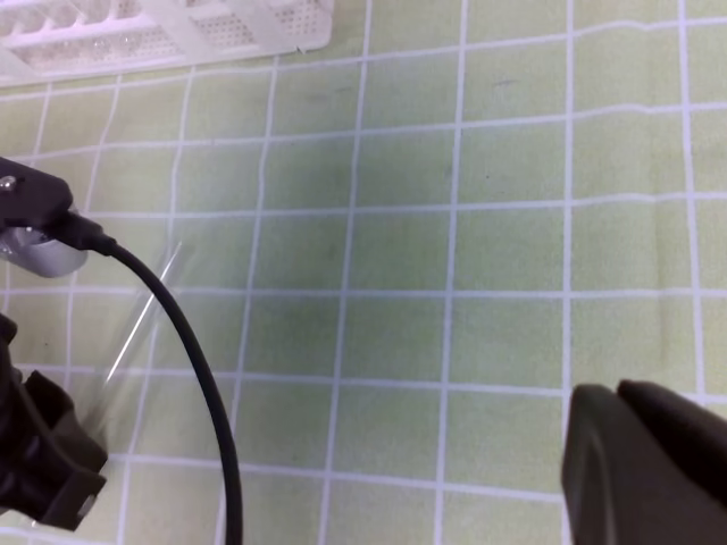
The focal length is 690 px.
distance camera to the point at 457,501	27.2 cm
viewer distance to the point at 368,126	32.6 cm
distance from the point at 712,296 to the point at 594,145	7.7 cm
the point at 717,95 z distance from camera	28.1 cm
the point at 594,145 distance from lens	29.1 cm
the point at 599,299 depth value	27.5 cm
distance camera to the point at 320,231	32.0 cm
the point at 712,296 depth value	26.3 cm
